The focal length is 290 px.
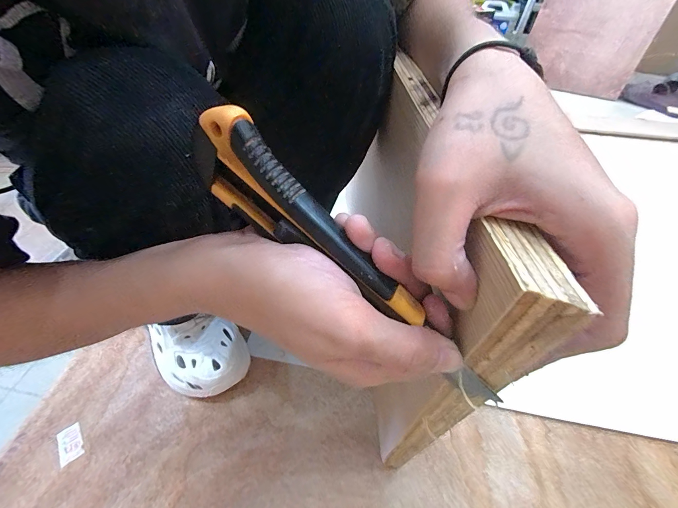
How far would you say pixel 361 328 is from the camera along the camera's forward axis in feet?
0.363

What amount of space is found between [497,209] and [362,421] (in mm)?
389

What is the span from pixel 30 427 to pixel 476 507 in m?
0.587

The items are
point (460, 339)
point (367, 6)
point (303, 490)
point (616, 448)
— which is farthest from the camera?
point (616, 448)

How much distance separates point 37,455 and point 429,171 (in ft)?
1.897

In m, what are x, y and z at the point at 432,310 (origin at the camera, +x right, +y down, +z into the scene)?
(0.042, 0.025, 0.132)

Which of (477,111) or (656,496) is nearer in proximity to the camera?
(477,111)

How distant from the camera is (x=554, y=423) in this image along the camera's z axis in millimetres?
409

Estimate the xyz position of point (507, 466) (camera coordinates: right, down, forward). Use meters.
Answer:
(0.215, 0.272, 0.376)

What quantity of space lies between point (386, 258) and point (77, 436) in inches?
20.23

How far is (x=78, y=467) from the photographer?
14.51 inches

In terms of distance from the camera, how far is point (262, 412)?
414 mm

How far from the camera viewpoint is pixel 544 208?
3.93 inches

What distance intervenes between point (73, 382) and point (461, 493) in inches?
21.97

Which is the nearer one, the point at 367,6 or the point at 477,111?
the point at 477,111

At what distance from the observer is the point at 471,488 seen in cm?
36.1

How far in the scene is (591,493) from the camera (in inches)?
14.18

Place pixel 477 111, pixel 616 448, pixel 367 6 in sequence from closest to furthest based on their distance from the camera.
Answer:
1. pixel 477 111
2. pixel 367 6
3. pixel 616 448

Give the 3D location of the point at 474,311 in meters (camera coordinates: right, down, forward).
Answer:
(0.056, 0.024, 0.121)

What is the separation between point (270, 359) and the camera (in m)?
0.462

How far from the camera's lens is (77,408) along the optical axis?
41.7 centimetres

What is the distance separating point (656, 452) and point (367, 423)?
0.384 meters

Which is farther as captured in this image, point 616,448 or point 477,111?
point 616,448
